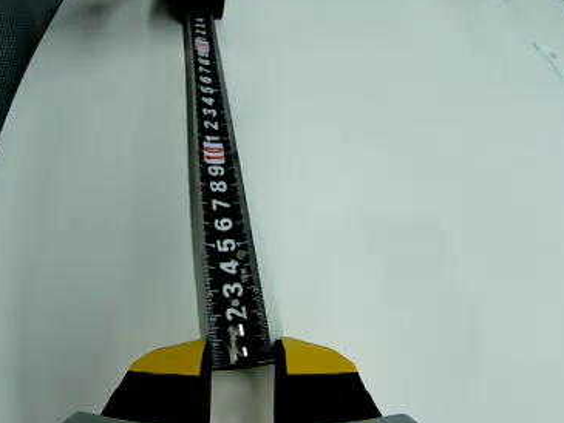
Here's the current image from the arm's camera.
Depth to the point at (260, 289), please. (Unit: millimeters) 135
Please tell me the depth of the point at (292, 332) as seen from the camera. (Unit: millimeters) 134
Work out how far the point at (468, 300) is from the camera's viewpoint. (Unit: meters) 0.144
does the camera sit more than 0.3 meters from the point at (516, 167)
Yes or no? No.
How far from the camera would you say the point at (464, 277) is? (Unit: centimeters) 14.9
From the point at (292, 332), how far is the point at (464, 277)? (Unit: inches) 3.6
